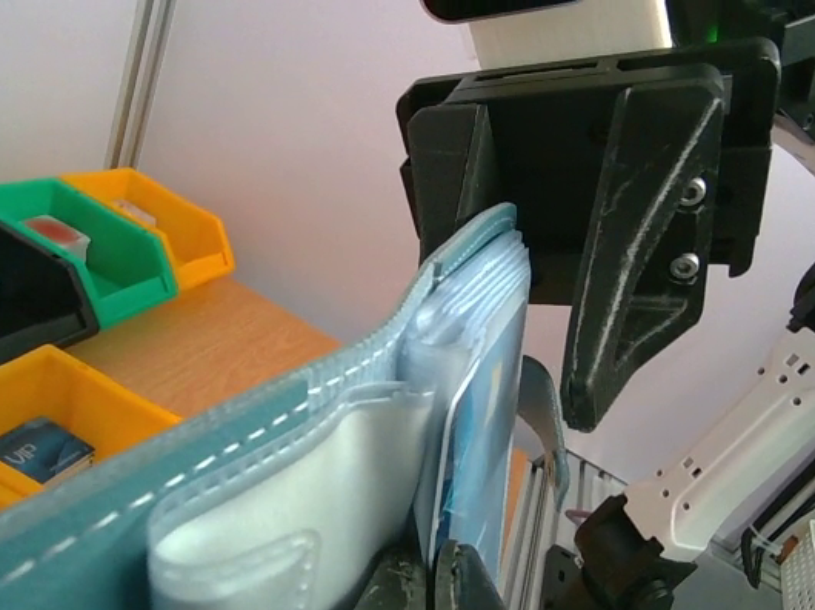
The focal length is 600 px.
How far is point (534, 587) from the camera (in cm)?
59.8
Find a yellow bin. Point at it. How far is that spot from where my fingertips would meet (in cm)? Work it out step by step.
Where the fingertips would meet: at (429, 577), depth ≈ 9.5 cm
Yellow bin: at (189, 231), depth ≈ 76.3 cm
Ahead = object depth - fingertip depth = 76.3 - 9.5 = 66.8 cm
Right of the fingertips ≈ -30.1 cm
Down from the fingertips ≈ -20.3 cm
Straight-line distance = √(ahead² + right² + down²) = √(66.8² + (-30.1)² + (-20.3)²) = 76.0 cm
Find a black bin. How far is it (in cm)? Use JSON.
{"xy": [39, 308], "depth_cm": 56.4}
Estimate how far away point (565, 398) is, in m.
0.114
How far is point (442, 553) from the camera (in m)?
0.086
